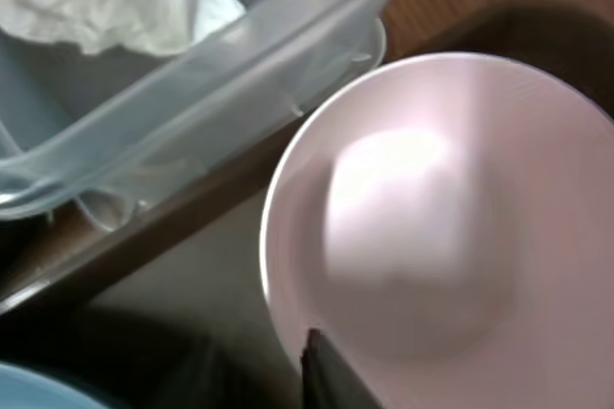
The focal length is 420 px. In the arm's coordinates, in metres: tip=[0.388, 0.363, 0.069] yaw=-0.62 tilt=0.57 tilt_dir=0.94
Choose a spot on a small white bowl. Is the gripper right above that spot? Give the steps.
Small white bowl: at (466, 228)
Spot straight below the gripper: (251, 327)
Gap right in the picture ~ 0.077 m
Gap up in the picture ~ 0.038 m
Picture right, in the arm's axes = (cos(yaw), sin(yaw)) = (cos(-0.62), sin(-0.62)) = (0.814, -0.581)
Picture up, in the arm's axes = (-sin(yaw), cos(yaw)) = (0.581, 0.814)
Move = gap right * picture right + gap up * picture up = 0.077 * (0.814, -0.581) + 0.038 * (0.581, 0.814) = (0.085, -0.014) m
New position = tip + move = (0.388, 0.363) + (0.085, -0.014) = (0.473, 0.349) m
Length of the move = sqrt(0.085**2 + (-0.014)**2) = 0.086 m
Lined up (within 0.02 m)? 0.086 >= 0.02, so no
